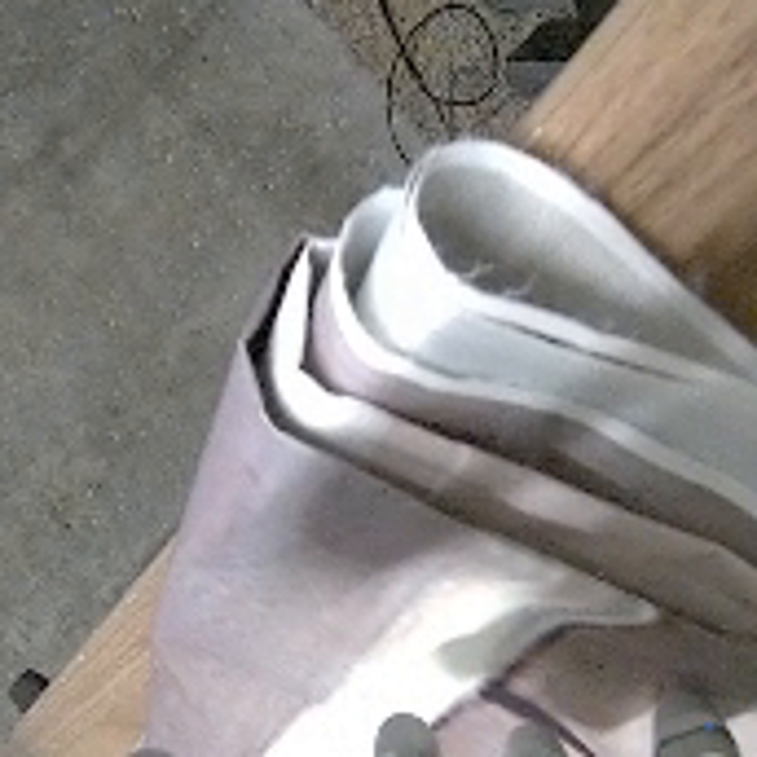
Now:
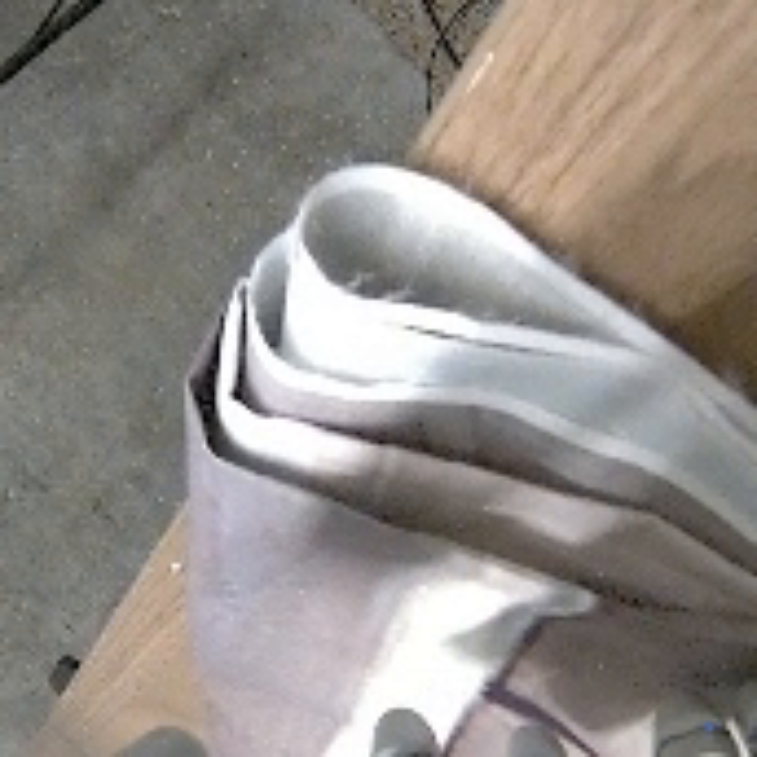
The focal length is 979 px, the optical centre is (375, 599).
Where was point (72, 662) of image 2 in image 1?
[38, 677]
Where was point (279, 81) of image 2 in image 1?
[239, 87]
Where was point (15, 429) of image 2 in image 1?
out of view
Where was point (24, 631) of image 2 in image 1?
out of view
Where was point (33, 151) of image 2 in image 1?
out of view
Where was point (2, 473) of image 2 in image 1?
out of view
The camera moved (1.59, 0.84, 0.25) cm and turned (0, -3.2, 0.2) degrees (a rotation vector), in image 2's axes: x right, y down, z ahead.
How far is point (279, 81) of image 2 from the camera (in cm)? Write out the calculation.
Match in image 1: (239, 87)
Lens distortion: small, but non-square pixels can throw off triangulation
Estimated depth: about 112.2 cm
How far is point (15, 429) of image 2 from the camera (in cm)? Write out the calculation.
Match in image 1: out of view, so can't triangulate
Estimated depth: about 94.7 cm
